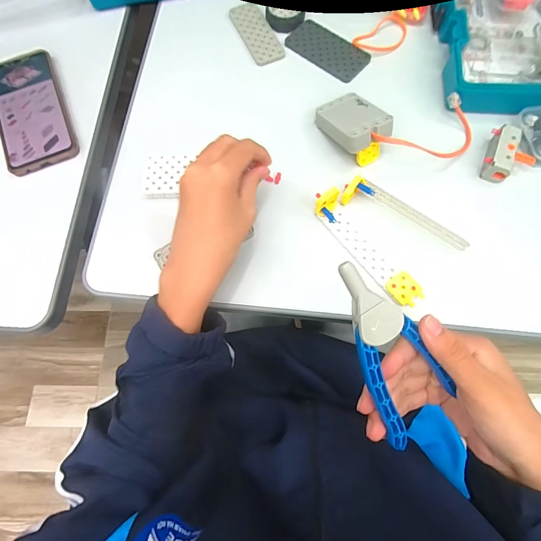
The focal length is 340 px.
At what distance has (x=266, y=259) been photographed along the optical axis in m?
0.345

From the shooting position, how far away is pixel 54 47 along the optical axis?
43.5 centimetres

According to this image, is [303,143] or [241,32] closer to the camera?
[303,143]

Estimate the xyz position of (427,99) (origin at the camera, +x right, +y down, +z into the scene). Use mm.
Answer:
(181, -197, 398)

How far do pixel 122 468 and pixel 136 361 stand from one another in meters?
0.096

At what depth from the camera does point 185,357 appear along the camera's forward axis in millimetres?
277

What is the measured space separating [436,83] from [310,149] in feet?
0.558

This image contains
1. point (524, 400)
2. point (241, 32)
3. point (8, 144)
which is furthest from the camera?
point (241, 32)

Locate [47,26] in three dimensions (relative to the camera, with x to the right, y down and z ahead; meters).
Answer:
(-0.284, -0.311, 0.440)

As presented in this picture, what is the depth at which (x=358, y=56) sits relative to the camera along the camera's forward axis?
1.352 ft

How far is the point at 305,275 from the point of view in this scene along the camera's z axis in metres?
0.336

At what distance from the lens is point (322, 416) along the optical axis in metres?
0.322

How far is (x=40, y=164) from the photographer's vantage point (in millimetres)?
371

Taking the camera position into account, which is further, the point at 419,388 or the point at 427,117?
the point at 427,117

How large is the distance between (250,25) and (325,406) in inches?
17.90

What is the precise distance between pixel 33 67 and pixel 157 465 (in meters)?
0.464

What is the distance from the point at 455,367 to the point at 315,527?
0.516 ft

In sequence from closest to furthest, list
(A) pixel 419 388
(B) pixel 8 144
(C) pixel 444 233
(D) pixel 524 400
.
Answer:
(D) pixel 524 400 < (A) pixel 419 388 < (C) pixel 444 233 < (B) pixel 8 144

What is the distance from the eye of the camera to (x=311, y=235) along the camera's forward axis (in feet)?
1.149

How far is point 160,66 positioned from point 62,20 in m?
0.152

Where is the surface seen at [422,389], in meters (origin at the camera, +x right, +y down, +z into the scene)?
(0.118, 0.092, 0.267)

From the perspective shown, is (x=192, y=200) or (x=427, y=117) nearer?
(x=192, y=200)

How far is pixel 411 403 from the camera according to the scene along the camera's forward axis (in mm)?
264
